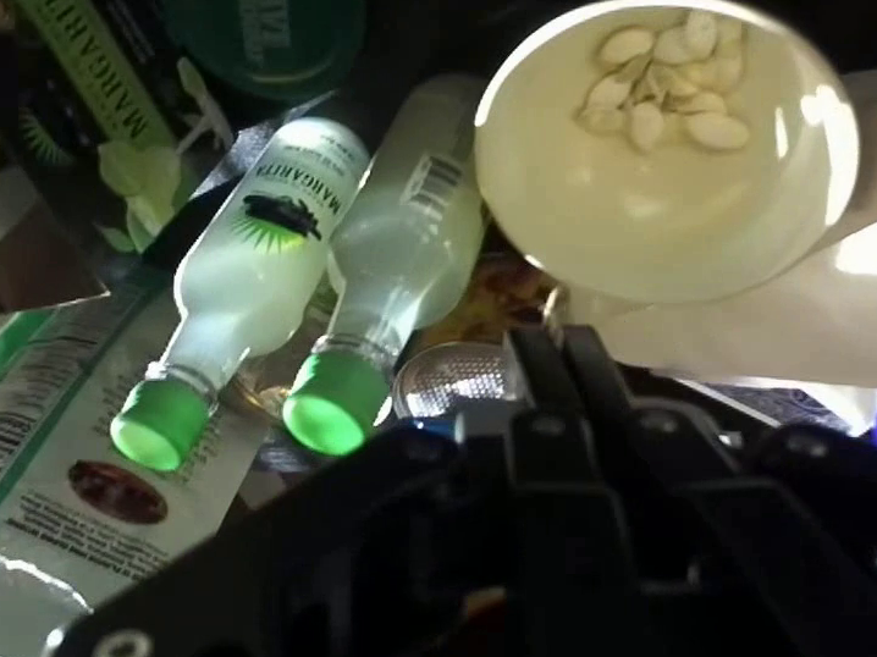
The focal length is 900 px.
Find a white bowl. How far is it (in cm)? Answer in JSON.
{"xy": [668, 226], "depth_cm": 31.8}
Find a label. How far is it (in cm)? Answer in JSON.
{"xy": [441, 171], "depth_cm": 29.3}
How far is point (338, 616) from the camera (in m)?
0.103
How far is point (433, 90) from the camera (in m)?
0.342
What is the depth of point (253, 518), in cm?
10.5
